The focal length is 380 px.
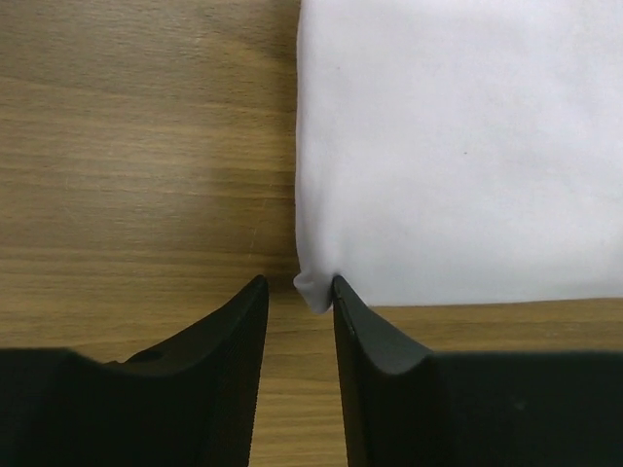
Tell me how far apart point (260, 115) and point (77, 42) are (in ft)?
0.184

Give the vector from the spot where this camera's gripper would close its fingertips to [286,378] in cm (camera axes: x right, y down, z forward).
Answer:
(-0.7, 4.8, 3.0)

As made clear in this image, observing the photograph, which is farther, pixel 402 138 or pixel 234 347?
pixel 402 138

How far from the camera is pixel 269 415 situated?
0.189 metres

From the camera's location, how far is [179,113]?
0.122 meters

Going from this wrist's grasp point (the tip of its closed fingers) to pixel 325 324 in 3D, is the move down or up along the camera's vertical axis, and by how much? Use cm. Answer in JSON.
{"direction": "down", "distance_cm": 1.9}

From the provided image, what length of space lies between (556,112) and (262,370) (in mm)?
155

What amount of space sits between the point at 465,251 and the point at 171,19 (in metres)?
0.126

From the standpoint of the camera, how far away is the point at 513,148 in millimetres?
131

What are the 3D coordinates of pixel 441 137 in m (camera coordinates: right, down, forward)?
(0.043, -0.034, 0.128)

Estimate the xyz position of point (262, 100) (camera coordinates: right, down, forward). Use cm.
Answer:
(-1.7, -4.4, 12.3)

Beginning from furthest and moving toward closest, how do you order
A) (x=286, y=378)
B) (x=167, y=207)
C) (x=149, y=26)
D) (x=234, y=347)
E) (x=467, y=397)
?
(x=286, y=378), (x=167, y=207), (x=149, y=26), (x=234, y=347), (x=467, y=397)

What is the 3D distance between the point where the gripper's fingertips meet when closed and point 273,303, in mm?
17

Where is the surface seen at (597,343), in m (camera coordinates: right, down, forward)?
(0.145, 0.054, 0.193)

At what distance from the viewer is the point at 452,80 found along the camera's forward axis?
12.0 cm

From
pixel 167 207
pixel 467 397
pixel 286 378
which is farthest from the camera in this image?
pixel 286 378

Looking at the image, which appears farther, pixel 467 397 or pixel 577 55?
pixel 577 55

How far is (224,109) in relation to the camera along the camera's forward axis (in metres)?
0.123

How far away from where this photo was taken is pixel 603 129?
0.130 metres

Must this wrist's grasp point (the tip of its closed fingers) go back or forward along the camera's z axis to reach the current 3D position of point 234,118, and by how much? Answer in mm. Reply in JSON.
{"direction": "back", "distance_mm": 25}

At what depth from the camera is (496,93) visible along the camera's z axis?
12.2 centimetres

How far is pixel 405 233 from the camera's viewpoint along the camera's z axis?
0.464 feet

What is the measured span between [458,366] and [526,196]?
12.8 centimetres

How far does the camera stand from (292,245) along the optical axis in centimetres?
14.8

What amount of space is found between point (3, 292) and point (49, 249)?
0.027m

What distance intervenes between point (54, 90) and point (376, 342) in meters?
0.119

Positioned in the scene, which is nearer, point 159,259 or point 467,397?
point 467,397
